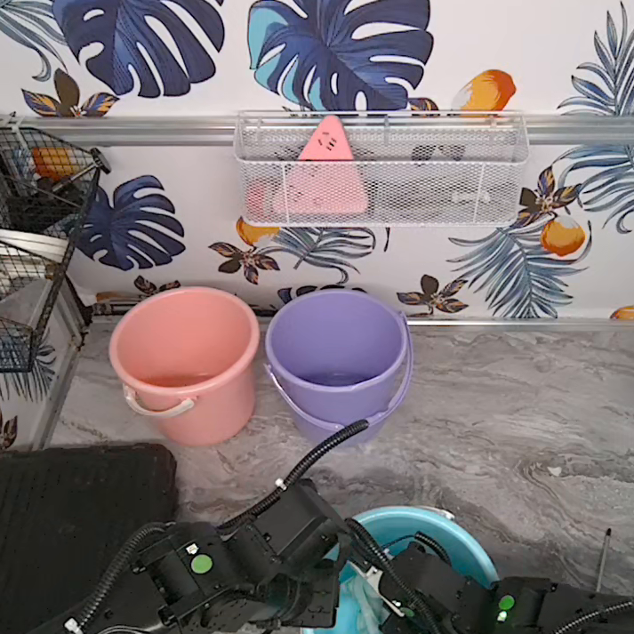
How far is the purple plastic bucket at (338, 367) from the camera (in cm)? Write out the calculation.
Real size ≈ 21.2 cm
Endpoints: (263, 367), (412, 367)
Size in pixels = 412 − 263 = 149 px
Focal length ≈ 660 px
Distance from the camera = focal length × real size ÷ size in pixels = 660 × 21.2 ÷ 149 = 93.9 cm
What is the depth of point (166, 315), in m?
1.009
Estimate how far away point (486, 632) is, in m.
0.612
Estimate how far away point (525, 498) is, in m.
1.011
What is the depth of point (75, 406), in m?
1.138
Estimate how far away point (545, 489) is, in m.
1.024
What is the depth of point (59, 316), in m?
1.211
